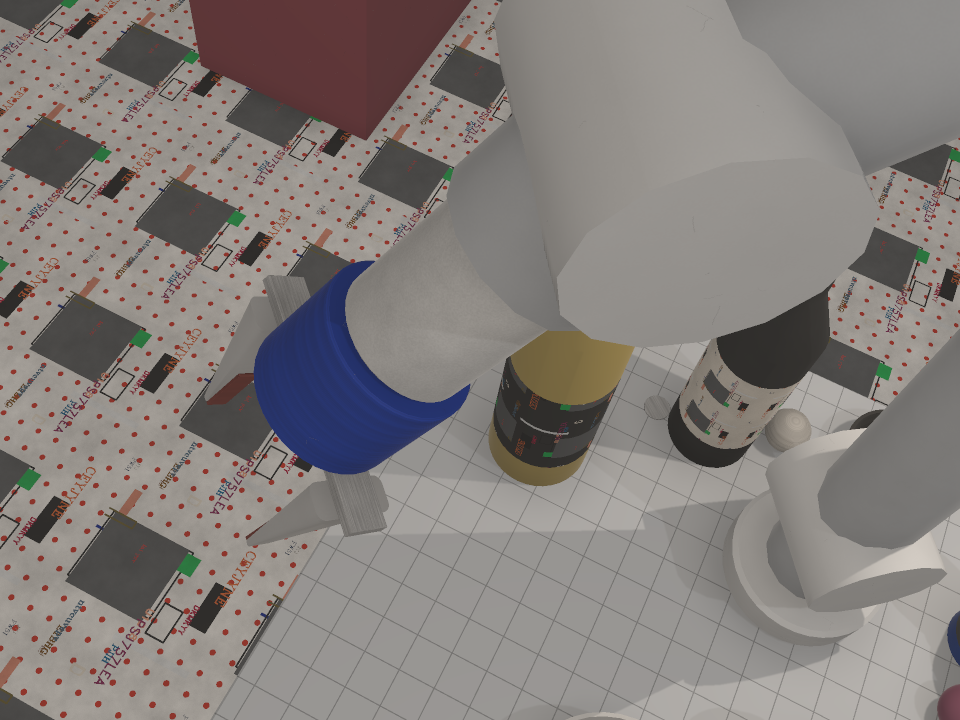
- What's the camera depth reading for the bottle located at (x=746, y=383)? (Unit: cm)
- 79.4 cm.
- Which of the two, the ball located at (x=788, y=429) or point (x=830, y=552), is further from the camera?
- The ball located at (x=788, y=429).
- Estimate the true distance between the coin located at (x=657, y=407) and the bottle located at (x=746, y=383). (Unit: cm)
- 15.8 cm.
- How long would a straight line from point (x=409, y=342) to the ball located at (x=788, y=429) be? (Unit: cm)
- 59.8 cm.
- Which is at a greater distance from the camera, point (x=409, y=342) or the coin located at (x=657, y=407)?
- The coin located at (x=657, y=407).
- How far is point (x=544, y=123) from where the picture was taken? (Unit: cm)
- 32.0 cm.
